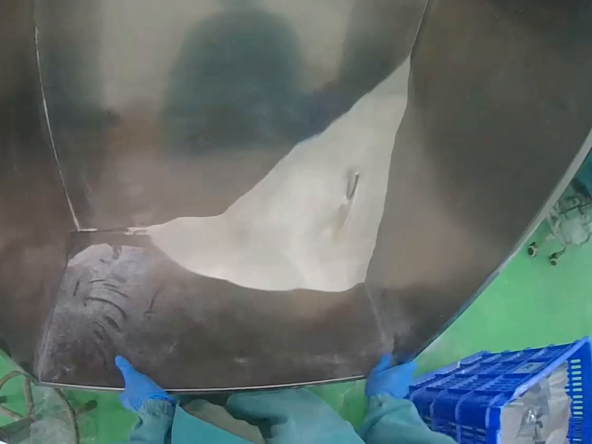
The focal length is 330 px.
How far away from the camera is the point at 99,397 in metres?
0.616

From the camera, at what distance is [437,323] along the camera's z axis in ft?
1.727

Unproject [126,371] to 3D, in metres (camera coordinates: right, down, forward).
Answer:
(-0.300, 0.256, 0.474)

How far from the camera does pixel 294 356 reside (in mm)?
576

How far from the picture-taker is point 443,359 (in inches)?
40.60

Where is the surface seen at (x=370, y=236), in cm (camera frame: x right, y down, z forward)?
(16.3, 3.1, 70.6)

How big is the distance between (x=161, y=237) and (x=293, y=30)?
2.347ft

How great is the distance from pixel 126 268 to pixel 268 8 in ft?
2.811

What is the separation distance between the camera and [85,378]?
0.443 metres

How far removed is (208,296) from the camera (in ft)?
2.116

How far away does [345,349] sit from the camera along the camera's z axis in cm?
60.5

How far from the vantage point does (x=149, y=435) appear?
0.353 meters

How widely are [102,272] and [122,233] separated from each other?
133 mm

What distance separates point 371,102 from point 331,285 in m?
0.409

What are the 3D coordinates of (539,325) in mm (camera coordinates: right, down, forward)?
(1213, 457, 1210)

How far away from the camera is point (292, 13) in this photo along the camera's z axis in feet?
2.810
